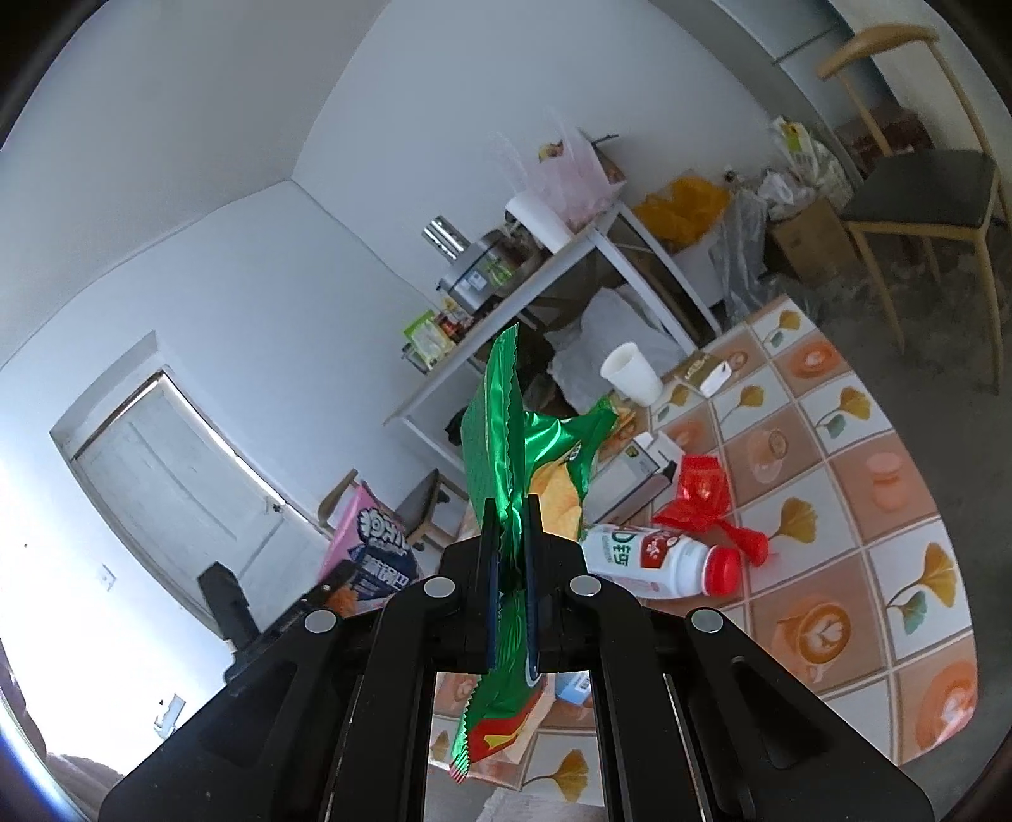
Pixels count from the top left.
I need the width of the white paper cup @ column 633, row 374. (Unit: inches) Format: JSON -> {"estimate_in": 2.7}
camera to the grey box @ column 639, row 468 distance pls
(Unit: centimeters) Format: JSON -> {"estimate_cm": 47.0}
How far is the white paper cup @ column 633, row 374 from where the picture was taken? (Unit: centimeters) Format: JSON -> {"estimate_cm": 57.5}
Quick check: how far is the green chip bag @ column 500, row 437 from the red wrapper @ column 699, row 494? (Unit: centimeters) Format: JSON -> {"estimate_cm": 32.3}
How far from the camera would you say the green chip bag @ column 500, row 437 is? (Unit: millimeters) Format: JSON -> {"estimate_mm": 121}
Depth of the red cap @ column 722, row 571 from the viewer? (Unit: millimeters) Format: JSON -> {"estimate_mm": 265}
